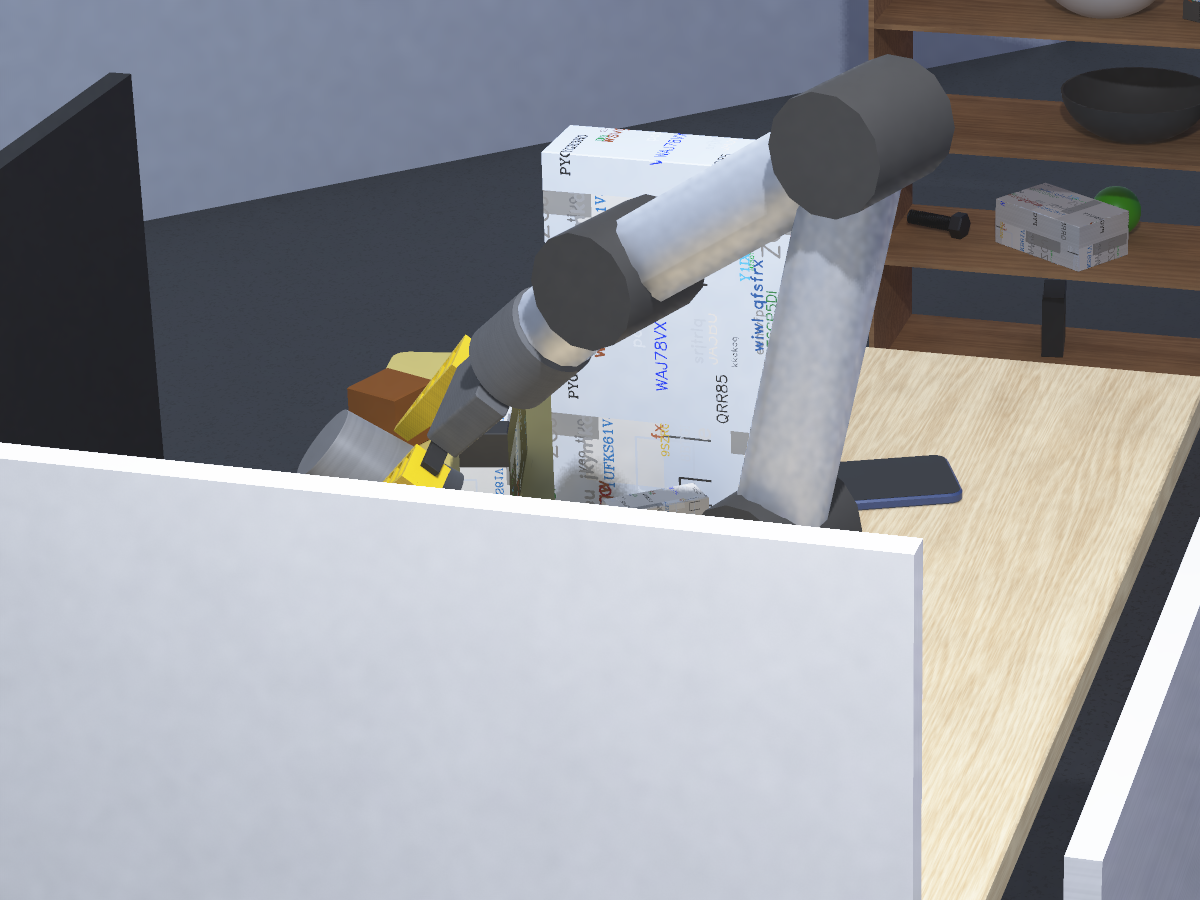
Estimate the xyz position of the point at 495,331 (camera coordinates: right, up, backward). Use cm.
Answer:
(-6.7, 7.6, -236.0)

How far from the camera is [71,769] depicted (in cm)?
208.9

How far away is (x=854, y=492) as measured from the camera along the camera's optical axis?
2.739 meters

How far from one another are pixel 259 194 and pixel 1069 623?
3.227 m

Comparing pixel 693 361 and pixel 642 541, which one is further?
pixel 693 361

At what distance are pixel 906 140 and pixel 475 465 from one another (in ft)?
2.062

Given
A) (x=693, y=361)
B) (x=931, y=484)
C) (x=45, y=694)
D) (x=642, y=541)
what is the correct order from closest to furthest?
(x=642, y=541) < (x=45, y=694) < (x=693, y=361) < (x=931, y=484)

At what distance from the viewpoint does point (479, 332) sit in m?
2.380

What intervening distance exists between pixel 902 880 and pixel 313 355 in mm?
3148

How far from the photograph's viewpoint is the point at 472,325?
511.2 centimetres

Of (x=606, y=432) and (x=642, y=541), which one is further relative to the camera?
(x=606, y=432)

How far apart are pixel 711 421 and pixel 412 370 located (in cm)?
49.5

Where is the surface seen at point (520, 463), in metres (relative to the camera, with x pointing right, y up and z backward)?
(-0.060, -0.010, -2.776)

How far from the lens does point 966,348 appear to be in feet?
16.275

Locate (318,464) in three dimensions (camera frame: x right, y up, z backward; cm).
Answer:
(-18.9, -1.0, -246.8)

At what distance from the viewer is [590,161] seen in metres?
2.523

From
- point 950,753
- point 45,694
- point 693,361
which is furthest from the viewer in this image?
point 693,361

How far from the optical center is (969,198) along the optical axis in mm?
5525

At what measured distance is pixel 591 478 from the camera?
8.599ft

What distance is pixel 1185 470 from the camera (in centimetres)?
458.7

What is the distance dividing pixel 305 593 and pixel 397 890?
18.4cm

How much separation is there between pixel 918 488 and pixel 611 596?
0.840 metres
